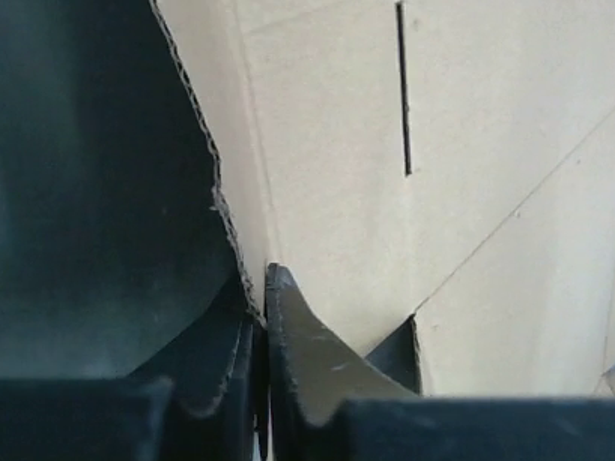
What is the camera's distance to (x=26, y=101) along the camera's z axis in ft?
0.36

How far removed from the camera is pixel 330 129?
17.8 cm

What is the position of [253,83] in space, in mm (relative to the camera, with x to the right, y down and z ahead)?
(-14, -39, 152)

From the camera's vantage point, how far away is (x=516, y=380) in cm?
33.7

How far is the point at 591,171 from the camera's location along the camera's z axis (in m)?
0.35

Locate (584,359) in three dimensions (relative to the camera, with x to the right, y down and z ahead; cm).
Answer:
(18.8, 8.8, 42.0)

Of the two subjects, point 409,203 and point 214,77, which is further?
point 409,203

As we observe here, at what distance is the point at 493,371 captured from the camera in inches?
12.24

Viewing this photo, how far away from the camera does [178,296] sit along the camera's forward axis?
0.491 feet

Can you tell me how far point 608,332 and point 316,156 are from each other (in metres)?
0.36

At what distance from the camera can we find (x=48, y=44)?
4.40 inches

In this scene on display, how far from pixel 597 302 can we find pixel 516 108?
0.678ft

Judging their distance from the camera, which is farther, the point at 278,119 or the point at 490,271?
the point at 490,271

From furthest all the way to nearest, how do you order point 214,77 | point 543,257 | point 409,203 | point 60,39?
point 543,257 → point 409,203 → point 214,77 → point 60,39

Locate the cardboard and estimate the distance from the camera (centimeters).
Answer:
(444,69), 21.6 centimeters

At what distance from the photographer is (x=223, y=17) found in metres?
0.14

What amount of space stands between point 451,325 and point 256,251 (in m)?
0.14

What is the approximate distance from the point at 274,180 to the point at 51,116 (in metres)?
0.07
